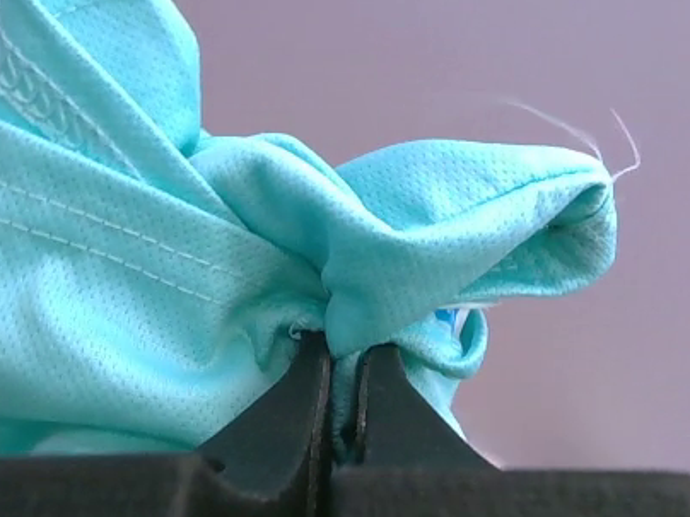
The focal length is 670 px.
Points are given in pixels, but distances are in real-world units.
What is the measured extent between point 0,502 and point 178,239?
93mm

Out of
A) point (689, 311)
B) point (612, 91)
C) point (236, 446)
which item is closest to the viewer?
point (236, 446)

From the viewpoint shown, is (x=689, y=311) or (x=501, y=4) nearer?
(x=501, y=4)

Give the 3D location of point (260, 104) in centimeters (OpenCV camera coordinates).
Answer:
(-5.9, -10.8, 47.4)

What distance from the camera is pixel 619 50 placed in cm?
41.3

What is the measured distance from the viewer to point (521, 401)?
0.499 metres

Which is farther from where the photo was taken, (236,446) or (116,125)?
(116,125)

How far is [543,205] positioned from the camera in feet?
0.372

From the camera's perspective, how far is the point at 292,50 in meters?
0.460

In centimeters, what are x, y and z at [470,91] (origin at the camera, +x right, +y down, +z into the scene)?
(8.4, -11.1, 44.0)

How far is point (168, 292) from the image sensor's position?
0.126m

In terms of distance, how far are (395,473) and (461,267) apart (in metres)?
0.081

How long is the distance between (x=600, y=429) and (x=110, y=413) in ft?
1.480

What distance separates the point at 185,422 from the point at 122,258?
0.032 m

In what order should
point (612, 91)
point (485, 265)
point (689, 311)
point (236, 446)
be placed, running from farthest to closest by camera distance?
point (689, 311) → point (612, 91) → point (485, 265) → point (236, 446)

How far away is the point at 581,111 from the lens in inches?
16.84

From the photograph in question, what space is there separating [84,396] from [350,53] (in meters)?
0.372

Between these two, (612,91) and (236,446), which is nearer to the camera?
(236,446)

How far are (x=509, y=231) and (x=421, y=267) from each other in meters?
0.016

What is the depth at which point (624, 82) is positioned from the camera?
16.44 inches

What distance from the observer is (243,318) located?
130 millimetres

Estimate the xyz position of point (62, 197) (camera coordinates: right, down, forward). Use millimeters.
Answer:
(-51, -11, 124)

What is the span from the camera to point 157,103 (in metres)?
0.132
